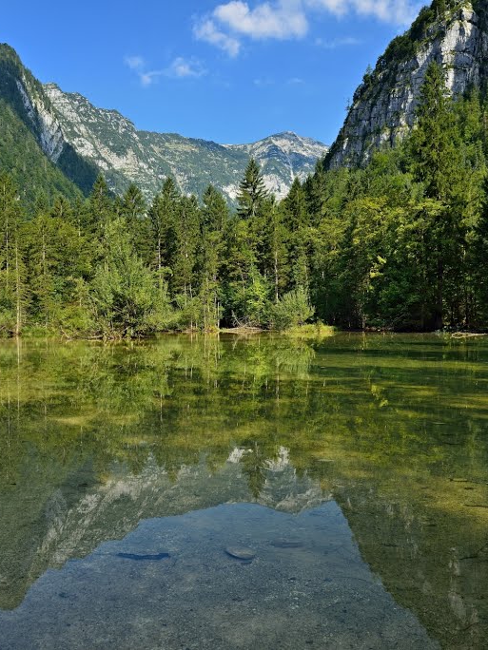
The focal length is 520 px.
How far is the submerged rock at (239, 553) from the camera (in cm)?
395.2
